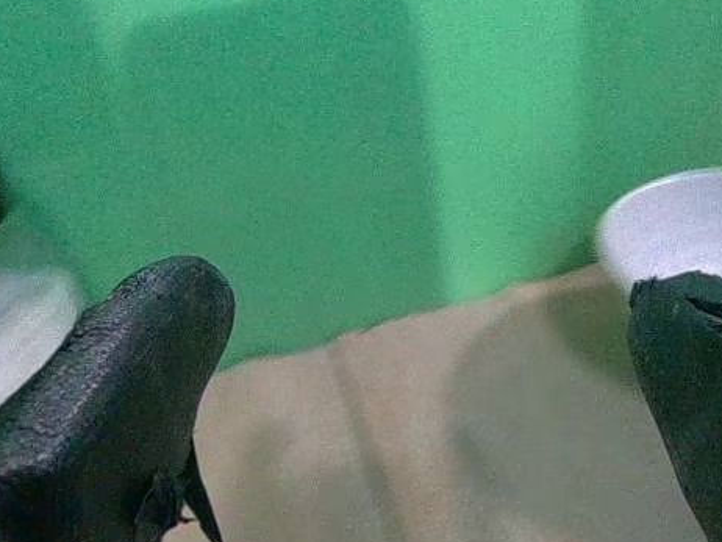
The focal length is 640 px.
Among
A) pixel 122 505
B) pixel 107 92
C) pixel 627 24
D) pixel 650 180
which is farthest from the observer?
pixel 650 180

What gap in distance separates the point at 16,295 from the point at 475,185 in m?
0.202

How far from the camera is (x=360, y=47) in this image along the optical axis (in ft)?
0.860

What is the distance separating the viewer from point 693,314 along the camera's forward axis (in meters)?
0.082

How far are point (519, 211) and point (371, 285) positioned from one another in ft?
0.277

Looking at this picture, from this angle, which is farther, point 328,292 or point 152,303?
point 328,292

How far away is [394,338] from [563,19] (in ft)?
0.571

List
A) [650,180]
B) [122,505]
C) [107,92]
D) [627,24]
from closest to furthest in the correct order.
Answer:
[122,505], [107,92], [627,24], [650,180]

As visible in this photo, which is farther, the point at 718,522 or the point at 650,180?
the point at 650,180

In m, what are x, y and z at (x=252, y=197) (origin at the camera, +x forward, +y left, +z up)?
(0.283, 0.048, 0.033)

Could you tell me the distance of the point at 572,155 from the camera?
1.030 ft

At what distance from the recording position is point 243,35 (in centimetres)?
24.8

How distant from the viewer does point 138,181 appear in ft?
0.876

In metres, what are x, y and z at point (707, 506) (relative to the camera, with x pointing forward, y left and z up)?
(0.079, -0.043, -0.029)

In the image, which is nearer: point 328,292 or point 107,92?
point 107,92

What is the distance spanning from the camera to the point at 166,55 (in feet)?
0.804

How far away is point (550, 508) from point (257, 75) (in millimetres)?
202

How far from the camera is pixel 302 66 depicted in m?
0.260

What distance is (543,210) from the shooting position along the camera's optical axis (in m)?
0.326

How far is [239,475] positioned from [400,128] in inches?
6.51

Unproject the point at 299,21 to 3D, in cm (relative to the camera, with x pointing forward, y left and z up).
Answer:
(25.0, 2.5, 10.0)

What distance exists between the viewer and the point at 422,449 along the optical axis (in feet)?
0.885

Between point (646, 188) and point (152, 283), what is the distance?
0.275m
